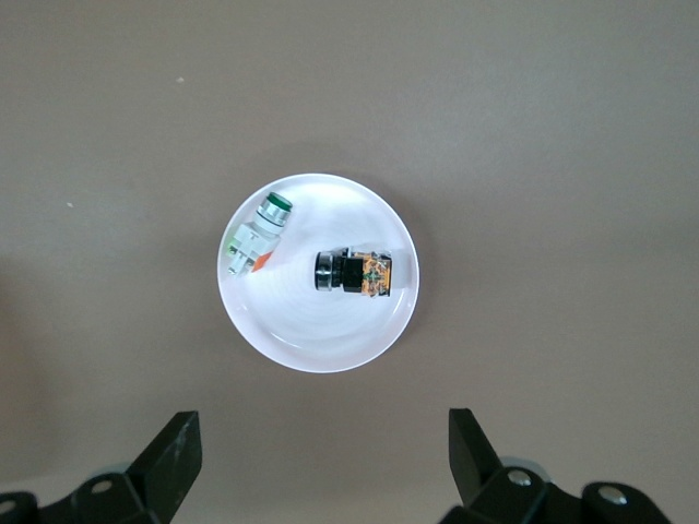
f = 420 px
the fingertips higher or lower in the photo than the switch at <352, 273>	lower
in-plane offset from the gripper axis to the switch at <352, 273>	right: 0.5 in, then up: 1.1 in
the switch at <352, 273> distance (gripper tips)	8.3 in
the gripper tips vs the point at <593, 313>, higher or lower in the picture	lower
